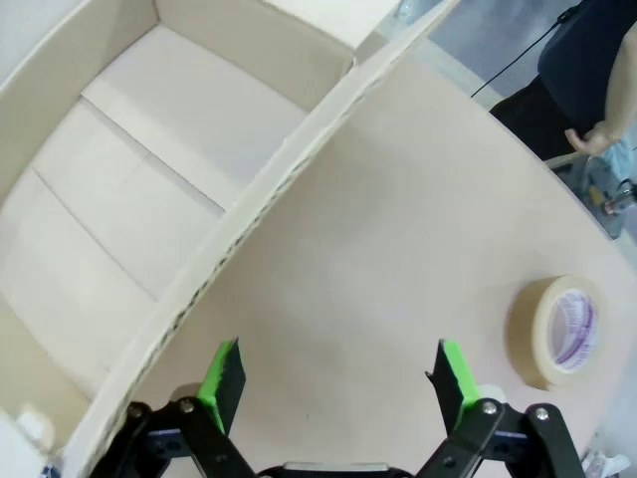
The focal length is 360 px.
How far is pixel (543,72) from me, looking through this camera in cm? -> 67.1 centimeters
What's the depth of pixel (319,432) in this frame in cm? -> 28.0 centimeters
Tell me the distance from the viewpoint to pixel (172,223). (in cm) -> 29.3 centimeters
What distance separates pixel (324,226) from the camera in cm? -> 31.0 centimeters
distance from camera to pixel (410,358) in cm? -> 30.0 centimeters
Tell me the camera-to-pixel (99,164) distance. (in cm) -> 29.3 centimeters
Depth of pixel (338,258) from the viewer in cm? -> 30.7 centimeters
